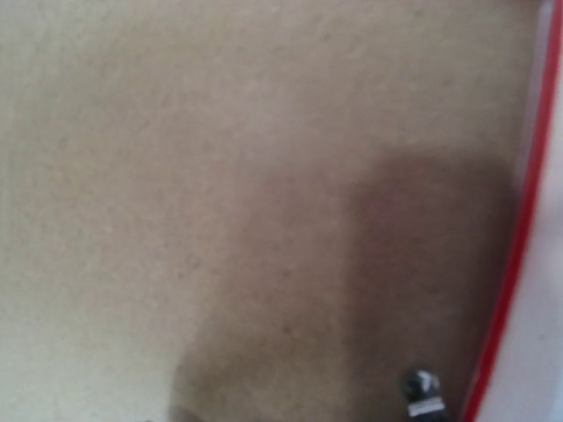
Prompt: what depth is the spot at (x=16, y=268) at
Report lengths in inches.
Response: 4.4 in

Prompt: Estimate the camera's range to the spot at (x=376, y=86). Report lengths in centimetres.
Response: 9.3 cm

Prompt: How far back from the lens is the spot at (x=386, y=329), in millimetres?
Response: 96 mm

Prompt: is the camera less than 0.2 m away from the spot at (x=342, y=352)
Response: yes

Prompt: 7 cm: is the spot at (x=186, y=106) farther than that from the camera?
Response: yes

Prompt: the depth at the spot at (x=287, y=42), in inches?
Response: 3.8 in

